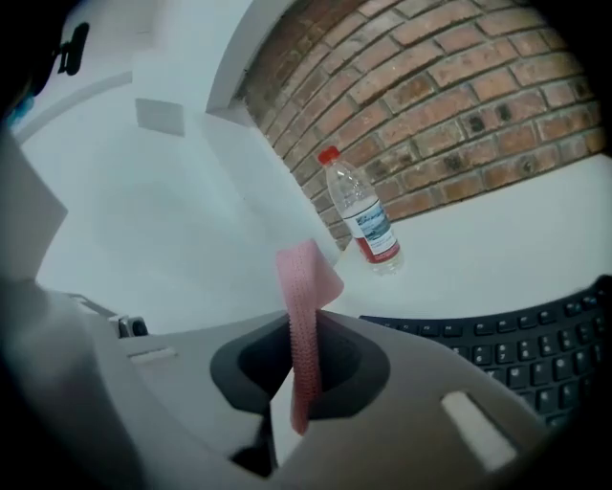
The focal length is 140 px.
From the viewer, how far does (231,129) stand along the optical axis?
402 mm

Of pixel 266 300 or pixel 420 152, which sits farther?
pixel 266 300

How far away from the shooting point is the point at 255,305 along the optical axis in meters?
0.381

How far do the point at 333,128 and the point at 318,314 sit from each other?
426 millimetres

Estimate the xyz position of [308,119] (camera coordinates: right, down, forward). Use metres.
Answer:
(0.007, -0.353, 0.341)

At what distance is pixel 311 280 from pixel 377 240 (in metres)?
0.155

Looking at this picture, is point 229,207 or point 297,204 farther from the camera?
point 297,204

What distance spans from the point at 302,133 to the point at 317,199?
219mm

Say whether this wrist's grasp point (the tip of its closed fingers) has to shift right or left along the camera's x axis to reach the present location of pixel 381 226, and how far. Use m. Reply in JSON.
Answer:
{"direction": "right", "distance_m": 0.117}

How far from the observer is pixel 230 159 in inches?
15.49

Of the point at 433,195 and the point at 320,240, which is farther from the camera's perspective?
the point at 320,240

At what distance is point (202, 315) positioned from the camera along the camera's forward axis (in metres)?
0.323

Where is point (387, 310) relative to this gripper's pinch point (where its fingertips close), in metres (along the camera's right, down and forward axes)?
(0.122, 0.043, 0.069)

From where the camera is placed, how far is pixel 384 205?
0.363m

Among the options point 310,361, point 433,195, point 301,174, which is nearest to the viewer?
point 310,361

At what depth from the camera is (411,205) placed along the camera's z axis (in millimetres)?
315

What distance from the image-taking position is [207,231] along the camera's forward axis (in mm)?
354

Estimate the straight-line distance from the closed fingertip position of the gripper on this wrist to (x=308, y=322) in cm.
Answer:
2.7

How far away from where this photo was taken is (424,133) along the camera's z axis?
211mm

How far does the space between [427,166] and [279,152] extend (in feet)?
1.499

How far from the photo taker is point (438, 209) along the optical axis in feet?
0.900

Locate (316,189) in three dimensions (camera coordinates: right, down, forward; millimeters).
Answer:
(35, -177, 473)

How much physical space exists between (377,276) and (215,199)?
0.449 m

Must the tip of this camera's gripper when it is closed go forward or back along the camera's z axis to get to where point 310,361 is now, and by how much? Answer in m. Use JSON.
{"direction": "back", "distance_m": 0.028}

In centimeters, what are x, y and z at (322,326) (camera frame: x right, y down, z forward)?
(1.0, 4.9, 7.7)

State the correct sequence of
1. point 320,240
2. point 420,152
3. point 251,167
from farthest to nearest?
1. point 320,240
2. point 251,167
3. point 420,152

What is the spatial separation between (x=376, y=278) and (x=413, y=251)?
0.294ft
